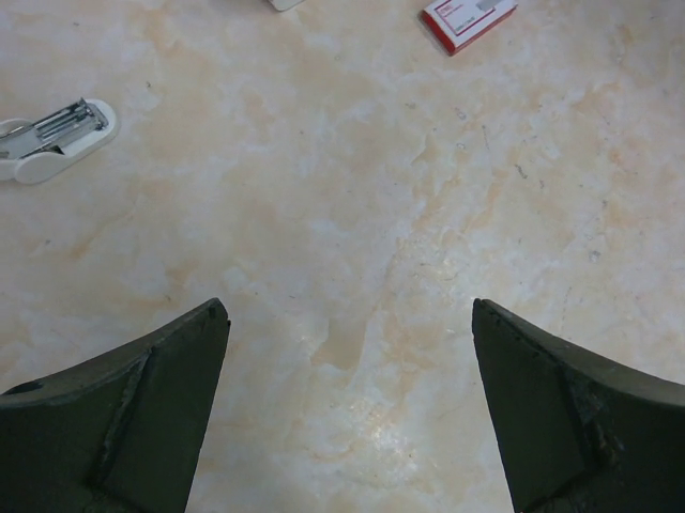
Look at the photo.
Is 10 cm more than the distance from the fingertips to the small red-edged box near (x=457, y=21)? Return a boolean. false
